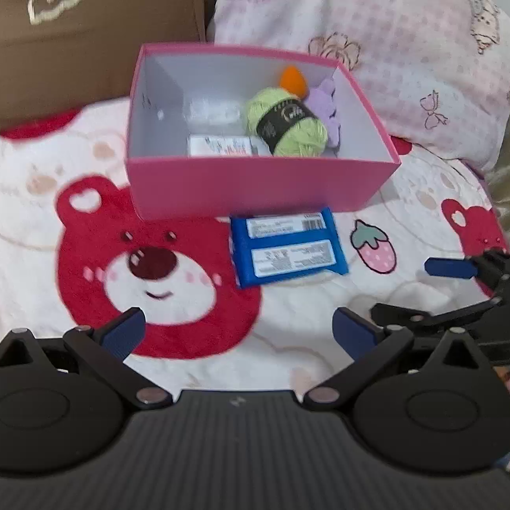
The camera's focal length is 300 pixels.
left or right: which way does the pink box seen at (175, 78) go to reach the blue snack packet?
right
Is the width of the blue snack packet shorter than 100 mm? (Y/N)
Y
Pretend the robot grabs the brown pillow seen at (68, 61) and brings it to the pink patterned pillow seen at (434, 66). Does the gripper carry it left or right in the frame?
right
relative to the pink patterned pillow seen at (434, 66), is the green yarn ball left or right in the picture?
left
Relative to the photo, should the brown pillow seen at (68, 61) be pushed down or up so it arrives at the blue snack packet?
down
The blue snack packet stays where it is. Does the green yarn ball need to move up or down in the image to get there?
down
